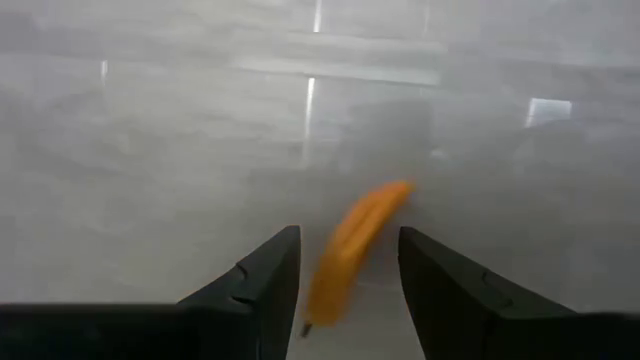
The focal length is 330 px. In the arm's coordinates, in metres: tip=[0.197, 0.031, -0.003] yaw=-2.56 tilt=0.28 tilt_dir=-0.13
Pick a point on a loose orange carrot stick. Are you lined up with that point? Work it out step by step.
Loose orange carrot stick: pixel (355, 251)
Going straight down, the gripper lands at: (352, 235)
Gap right in the image ≈ 0.001 m
Gap up in the image ≈ -0.006 m
Image right, in the arm's axes = (cos(yaw), sin(yaw)) = (cos(-2.56), sin(-2.56)) = (-0.836, -0.549)
Image up, in the arm's axes = (-sin(yaw), cos(yaw)) = (0.549, -0.836)
Move = gap right × image right + gap up × image up = 0.001 × (-0.836, -0.549) + (-0.006) × (0.549, -0.836) = (-0.004, 0.004) m
New position = tip + move = (0.197, 0.031) + (-0.004, 0.004) = (0.193, 0.035) m
Distance to move = √((-0.004)² + 0.004²) = 0.006 m
Lined up (within 0.02 m)? 0.006 < 0.02, so yes
